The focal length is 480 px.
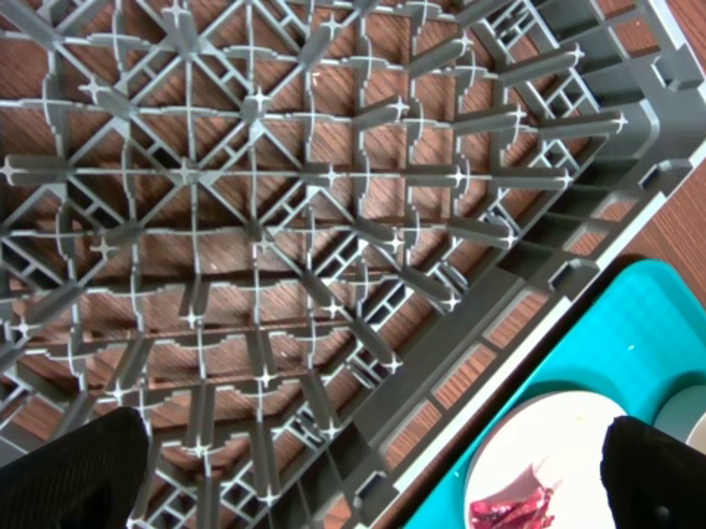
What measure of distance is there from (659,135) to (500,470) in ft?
0.998

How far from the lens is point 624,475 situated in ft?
0.281

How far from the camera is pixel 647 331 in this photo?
1.458 ft

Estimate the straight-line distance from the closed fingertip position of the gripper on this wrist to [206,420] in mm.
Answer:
245

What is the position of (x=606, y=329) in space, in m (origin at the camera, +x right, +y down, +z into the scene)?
(0.236, 0.061, 0.431)

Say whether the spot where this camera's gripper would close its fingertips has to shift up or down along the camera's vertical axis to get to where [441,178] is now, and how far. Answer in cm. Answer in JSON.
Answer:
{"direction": "up", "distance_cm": 9.4}

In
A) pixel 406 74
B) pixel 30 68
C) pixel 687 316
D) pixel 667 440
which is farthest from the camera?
pixel 687 316

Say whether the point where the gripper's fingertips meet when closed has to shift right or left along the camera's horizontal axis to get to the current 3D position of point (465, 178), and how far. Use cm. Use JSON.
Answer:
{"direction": "right", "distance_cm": 7.6}

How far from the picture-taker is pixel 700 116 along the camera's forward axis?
0.307 meters

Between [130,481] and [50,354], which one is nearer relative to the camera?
[130,481]

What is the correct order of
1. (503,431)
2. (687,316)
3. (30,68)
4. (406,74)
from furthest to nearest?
1. (687,316)
2. (503,431)
3. (406,74)
4. (30,68)

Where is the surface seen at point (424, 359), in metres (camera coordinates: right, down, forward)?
(0.054, 0.071, 0.357)

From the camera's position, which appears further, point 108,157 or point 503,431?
point 503,431

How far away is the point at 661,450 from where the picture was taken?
2.97 inches

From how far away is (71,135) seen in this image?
11.80 inches

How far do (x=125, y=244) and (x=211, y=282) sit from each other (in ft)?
0.213

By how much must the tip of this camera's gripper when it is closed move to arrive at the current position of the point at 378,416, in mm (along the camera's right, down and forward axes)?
(15, 77, 251)

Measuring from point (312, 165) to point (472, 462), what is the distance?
28.4 centimetres

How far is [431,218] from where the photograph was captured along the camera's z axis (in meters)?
0.366

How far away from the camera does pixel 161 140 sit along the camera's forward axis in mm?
307

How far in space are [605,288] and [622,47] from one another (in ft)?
0.676

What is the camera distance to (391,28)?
334mm

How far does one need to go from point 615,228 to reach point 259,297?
0.813ft

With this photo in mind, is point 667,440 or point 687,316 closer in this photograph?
point 667,440

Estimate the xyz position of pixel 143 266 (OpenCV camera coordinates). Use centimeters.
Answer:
(-13.9, 0.1, 32.5)

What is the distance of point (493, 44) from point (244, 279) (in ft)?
0.816

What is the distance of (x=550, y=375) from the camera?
42.4cm
